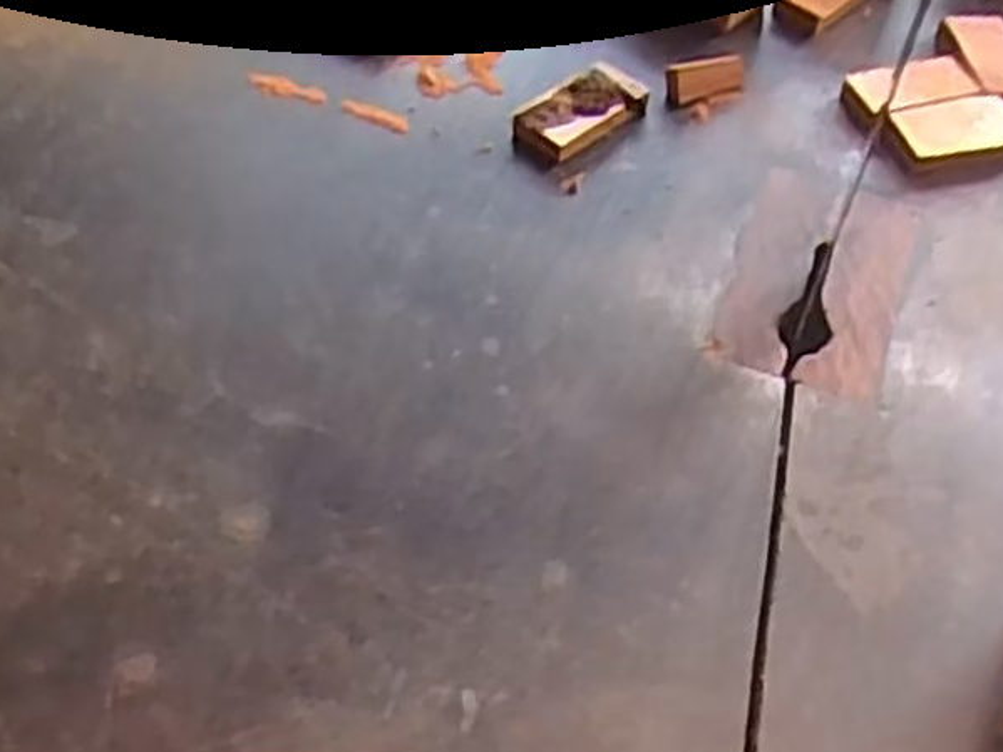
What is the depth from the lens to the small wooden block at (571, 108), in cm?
48.1
